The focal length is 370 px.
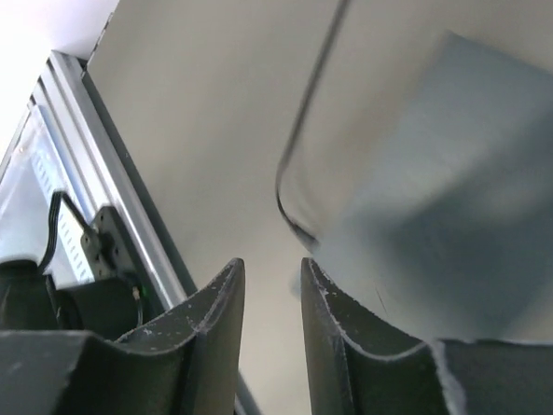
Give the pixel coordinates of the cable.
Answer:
(300, 121)

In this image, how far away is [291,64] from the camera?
237mm

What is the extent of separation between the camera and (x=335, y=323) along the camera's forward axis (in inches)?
3.22

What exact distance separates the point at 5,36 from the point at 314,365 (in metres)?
0.480

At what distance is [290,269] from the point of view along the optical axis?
0.807 ft

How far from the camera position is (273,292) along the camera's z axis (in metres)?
0.255

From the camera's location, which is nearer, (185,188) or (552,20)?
(552,20)

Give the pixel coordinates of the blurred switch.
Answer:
(450, 194)

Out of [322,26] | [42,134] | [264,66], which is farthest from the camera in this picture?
[42,134]

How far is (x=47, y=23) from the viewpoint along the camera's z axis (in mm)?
402

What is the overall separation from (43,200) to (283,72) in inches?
15.08

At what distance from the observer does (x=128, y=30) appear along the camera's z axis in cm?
34.0

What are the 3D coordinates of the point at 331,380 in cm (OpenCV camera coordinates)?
(1.0, 3.1, 6.5)

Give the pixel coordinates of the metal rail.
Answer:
(94,166)

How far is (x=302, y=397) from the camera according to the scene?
24.6 centimetres

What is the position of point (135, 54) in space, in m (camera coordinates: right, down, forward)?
(-0.128, -0.139, 0.335)

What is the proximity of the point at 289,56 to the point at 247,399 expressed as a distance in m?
0.250

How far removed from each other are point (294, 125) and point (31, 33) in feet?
1.154

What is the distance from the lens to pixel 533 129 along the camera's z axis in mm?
155

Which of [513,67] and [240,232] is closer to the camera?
[513,67]
